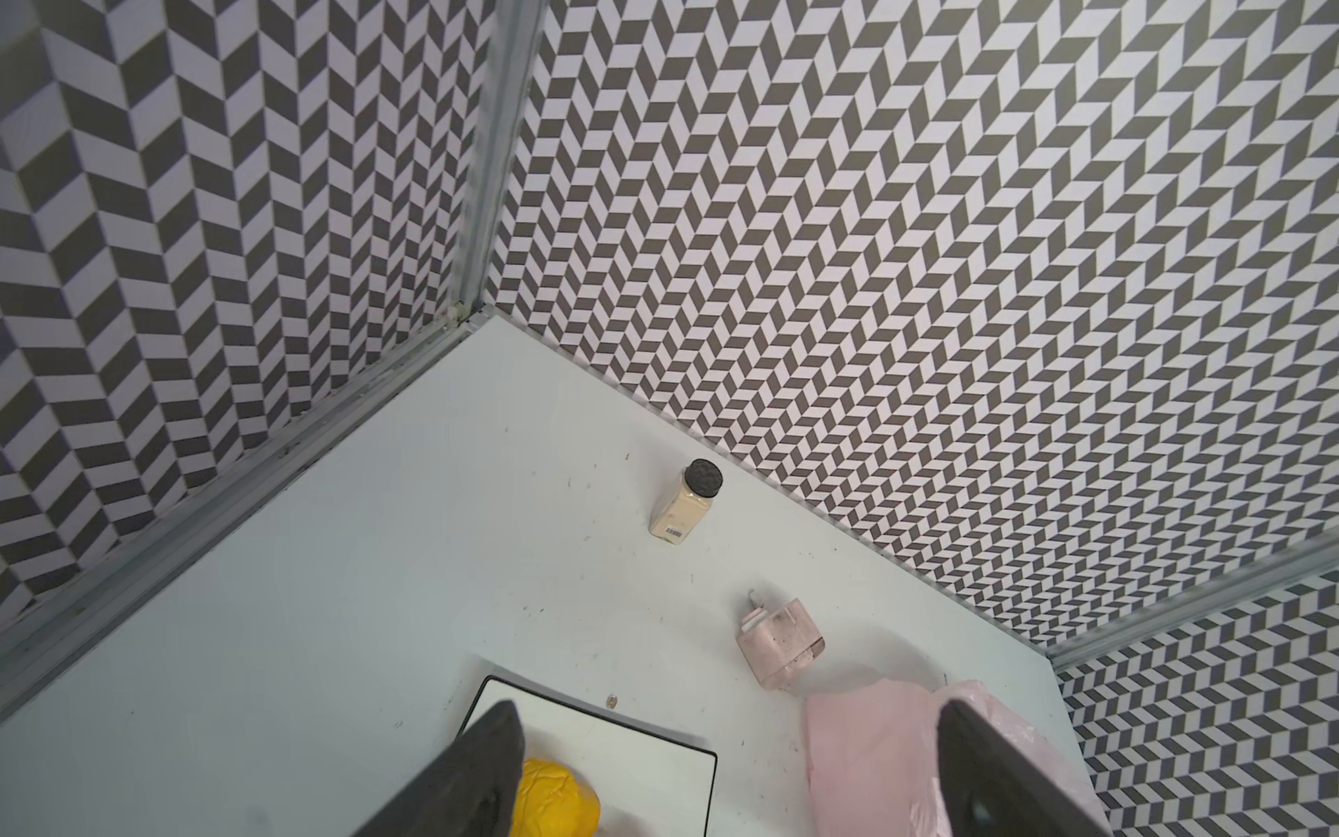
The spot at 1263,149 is 59.2 cm above the work surface.
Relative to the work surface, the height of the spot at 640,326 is 8.9 cm.
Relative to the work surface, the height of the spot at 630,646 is 0.0 cm.
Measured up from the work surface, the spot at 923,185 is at 41.1 cm.
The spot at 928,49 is 48.7 cm above the work surface.
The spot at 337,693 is 0.0 cm above the work surface.
